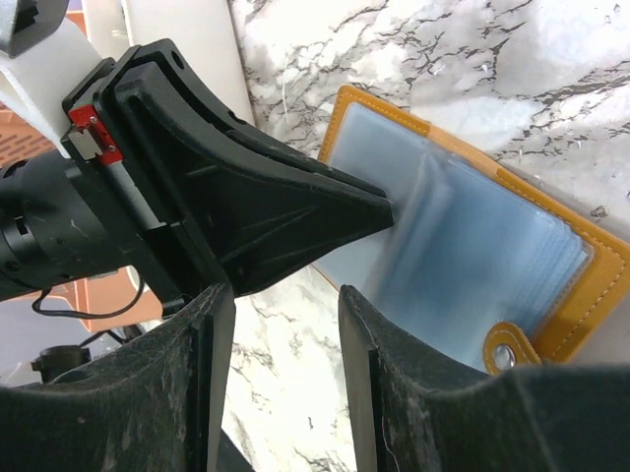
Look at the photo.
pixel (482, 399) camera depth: 41 mm
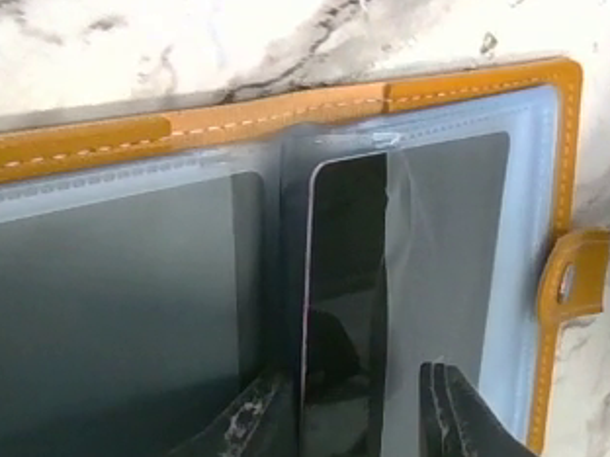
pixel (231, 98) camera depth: 137 mm
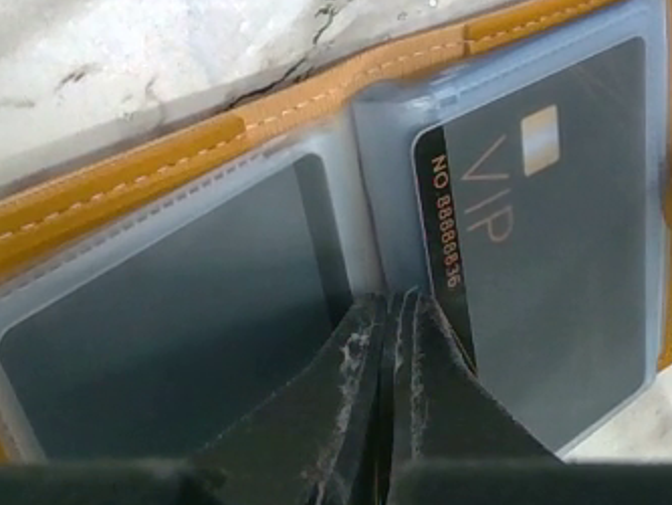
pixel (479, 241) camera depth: 148 mm
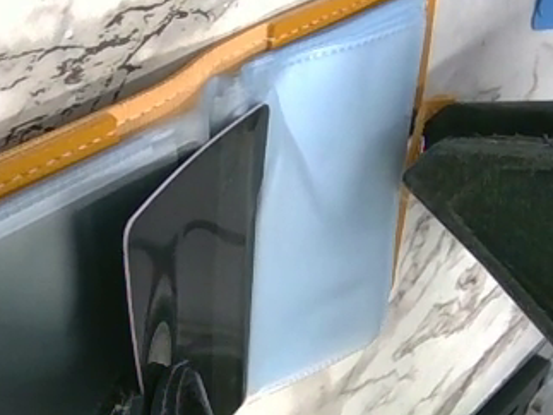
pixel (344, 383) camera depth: 255 mm
